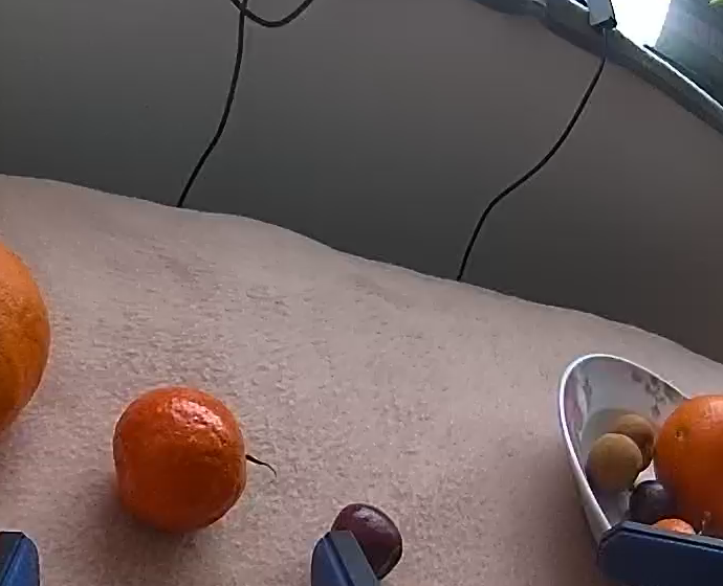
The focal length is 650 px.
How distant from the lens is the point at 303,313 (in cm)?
28.4

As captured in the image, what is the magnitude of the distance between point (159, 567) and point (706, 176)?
2.089 ft

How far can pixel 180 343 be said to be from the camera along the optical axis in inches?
9.24

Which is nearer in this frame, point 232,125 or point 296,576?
point 296,576

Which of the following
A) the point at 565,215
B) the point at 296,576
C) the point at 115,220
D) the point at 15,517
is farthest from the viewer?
the point at 565,215

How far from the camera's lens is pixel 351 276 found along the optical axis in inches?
13.13

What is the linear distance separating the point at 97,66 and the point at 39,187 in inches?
5.75

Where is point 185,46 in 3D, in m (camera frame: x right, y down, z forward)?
(-0.107, -0.167, 0.396)

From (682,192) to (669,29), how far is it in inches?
7.79

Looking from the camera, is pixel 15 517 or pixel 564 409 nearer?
pixel 15 517

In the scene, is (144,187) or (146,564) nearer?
(146,564)

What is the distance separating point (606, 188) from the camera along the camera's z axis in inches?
22.11

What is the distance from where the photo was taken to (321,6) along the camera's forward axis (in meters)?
0.41

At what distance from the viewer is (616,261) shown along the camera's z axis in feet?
2.02

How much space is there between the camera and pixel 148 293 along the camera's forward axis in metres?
0.25

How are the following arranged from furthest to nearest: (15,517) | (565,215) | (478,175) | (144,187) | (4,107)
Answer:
(565,215)
(478,175)
(144,187)
(4,107)
(15,517)

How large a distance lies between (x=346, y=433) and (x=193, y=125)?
0.906ft

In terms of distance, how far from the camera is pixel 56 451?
0.17 m

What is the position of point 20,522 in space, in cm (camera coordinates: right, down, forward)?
(-9.0, 6.2, 14.7)

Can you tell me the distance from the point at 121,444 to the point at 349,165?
34.9cm

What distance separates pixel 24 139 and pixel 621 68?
47.8cm

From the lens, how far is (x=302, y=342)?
0.27m

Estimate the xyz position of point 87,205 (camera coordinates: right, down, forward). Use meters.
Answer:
(-0.128, -0.044, 0.285)
